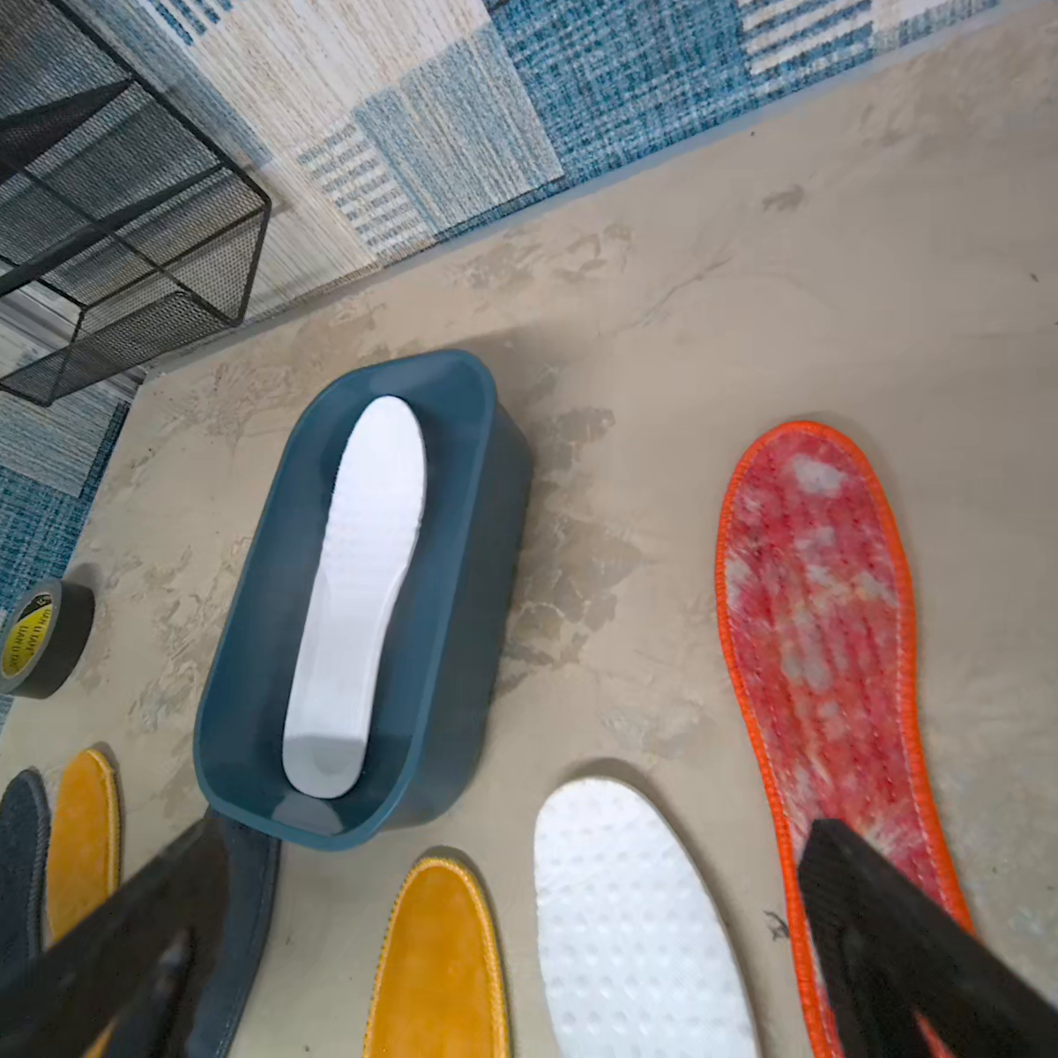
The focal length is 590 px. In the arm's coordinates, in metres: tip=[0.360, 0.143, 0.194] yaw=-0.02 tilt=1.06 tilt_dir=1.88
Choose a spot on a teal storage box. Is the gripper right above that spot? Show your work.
Teal storage box: at (443, 644)
Where the gripper would land: (755, 875)
Gap right in the picture ~ -0.107 m
Gap up in the picture ~ 0.084 m
Picture right, in the arm's axes = (cos(yaw), sin(yaw)) = (cos(-0.02), sin(-0.02)) = (1.000, -0.020)
Picture up, in the arm's axes = (-sin(yaw), cos(yaw)) = (0.020, 1.000)
Move = gap right * picture right + gap up * picture up = -0.107 * (1.000, -0.020) + 0.084 * (0.020, 1.000) = (-0.105, 0.086) m
New position = tip + move = (0.360, 0.143) + (-0.105, 0.086) = (0.255, 0.229) m
Distance to move = sqrt((-0.105)**2 + 0.086**2) = 0.136 m
Lined up (within 0.02 m)? 0.136 >= 0.02, so no
